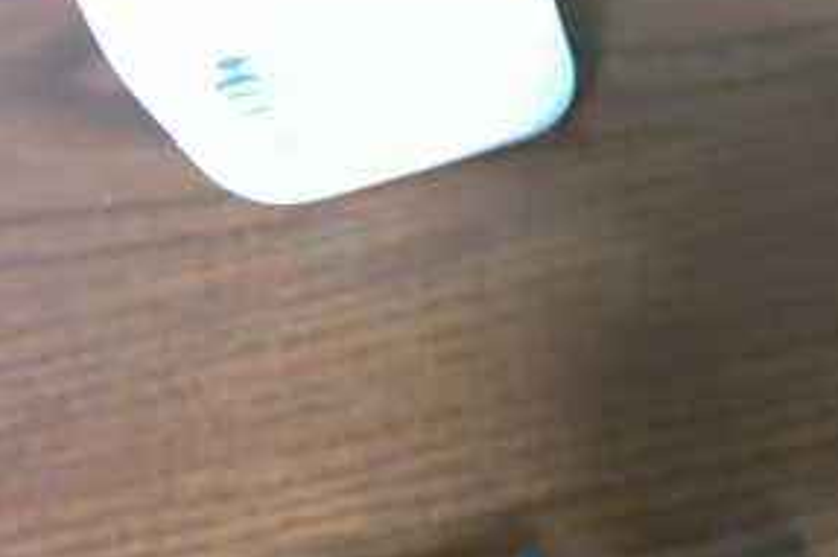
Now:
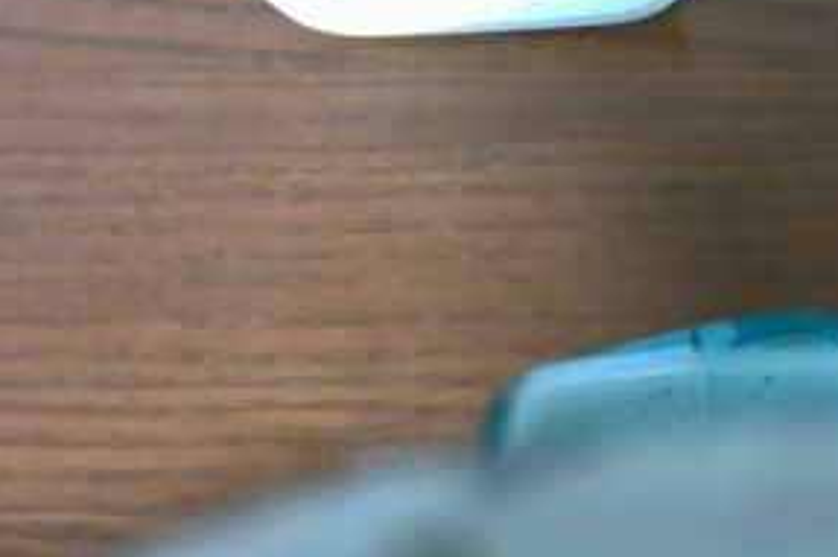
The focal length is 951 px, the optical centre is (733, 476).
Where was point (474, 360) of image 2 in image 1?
[455, 451]
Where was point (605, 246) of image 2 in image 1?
[548, 330]
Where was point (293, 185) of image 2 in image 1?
[282, 335]
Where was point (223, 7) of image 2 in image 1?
[197, 200]
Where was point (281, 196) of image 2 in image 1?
[274, 346]
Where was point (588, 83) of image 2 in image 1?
[509, 195]
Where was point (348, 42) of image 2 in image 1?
[305, 207]
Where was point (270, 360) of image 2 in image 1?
[288, 484]
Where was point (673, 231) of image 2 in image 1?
[602, 305]
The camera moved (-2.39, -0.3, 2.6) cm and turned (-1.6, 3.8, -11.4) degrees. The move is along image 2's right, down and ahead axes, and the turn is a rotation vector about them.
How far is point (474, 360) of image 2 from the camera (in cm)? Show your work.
Match in image 1: (455, 451)
Lens distortion: small
With the camera's turn undone = (455, 451) rotated by (1.6, -3.8, 11.4) degrees = (398, 362)
Parallax in x = 398 − 474 = -76 px
Pixels from centre = 398 − 733 = -335 px
Depth = (focal length × move right − pixels from centre × move ahead) / parallax = (951 × (-2.39) − (-335) × 2.6) / (-76) = (-2272.89 − (-871)) / (-76) = -1401.89 / (-76) = 18.4 cm
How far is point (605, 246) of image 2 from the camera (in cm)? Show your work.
Match in image 1: (548, 330)
Lens distortion: small
With the camera's turn undone = (548, 330) rotated by (1.6, -3.8, 11.4) degrees = (517, 260)
Parallax in x = 517 − 605 = -88 px
Pixels from centre = 517 − 733 = -216 px
Depth = (focal length × move right − pixels from centre × move ahead) / parallax = (951 × (-2.39) − (-216) × 2.6) / (-88) = (-2272.89 − (-561.6)) / (-88) = -1711.29 / (-88) = 19.4 cm
